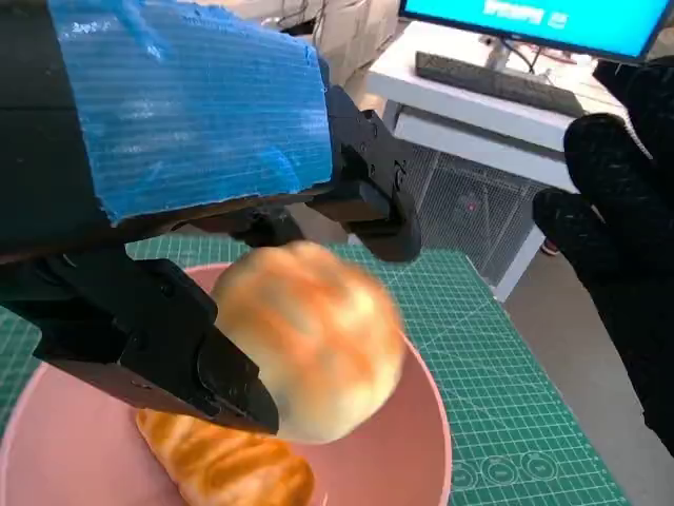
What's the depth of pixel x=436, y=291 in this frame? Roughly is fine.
Its depth is about 443 millimeters.
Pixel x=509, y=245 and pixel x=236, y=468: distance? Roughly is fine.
I get 1145 millimeters.
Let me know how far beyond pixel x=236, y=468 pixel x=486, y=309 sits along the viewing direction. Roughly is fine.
237 millimeters behind.
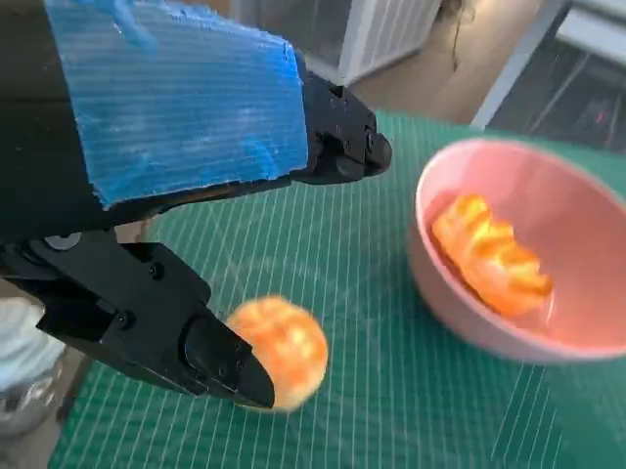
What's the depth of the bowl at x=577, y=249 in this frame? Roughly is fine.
Its depth is about 333 millimeters.
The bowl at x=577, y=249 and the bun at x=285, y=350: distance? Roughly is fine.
I get 271 millimeters.
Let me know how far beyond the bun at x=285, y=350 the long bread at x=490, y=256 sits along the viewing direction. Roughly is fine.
51 millimeters behind.
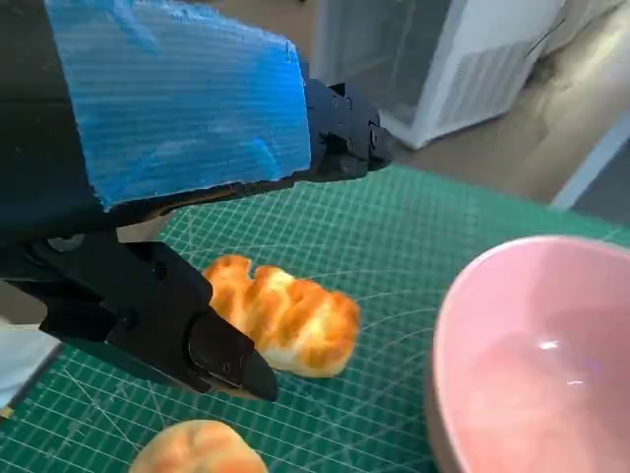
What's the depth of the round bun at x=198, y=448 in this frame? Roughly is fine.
Its depth is about 186 millimeters.
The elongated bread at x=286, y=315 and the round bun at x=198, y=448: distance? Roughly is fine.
I get 88 millimeters.
